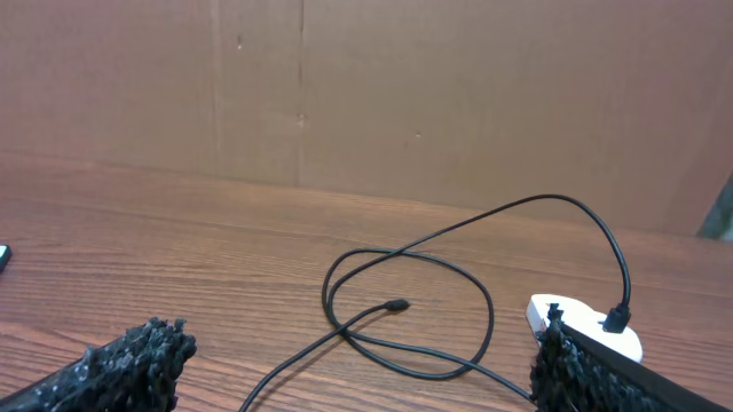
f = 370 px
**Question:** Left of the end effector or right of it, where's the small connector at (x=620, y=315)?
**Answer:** right

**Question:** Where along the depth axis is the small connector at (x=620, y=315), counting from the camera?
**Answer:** approximately 0.283 metres

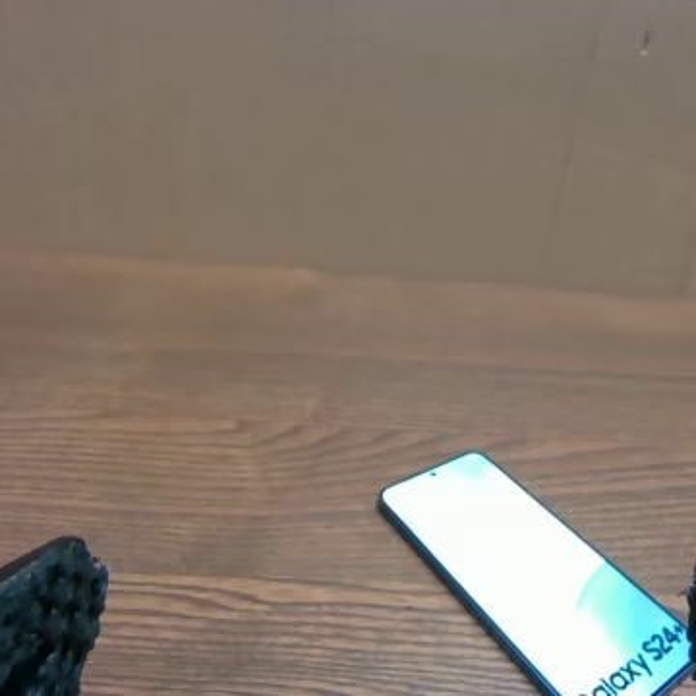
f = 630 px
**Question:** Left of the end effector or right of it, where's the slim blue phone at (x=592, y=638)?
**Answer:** right

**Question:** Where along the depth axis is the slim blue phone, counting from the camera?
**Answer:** approximately 0.275 metres

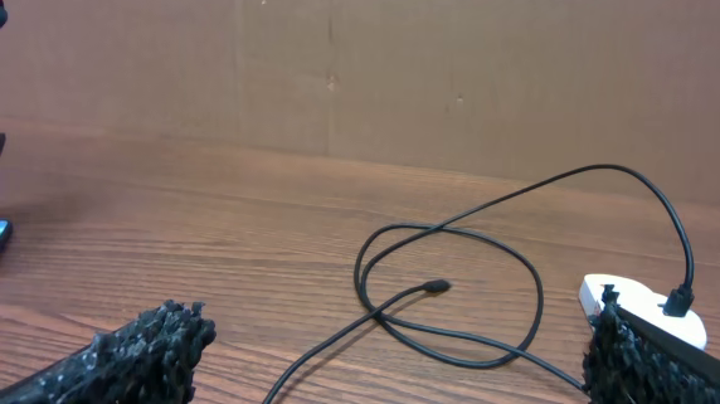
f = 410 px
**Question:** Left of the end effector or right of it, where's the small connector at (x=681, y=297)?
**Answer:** right

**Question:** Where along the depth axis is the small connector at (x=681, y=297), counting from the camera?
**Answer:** approximately 0.283 metres

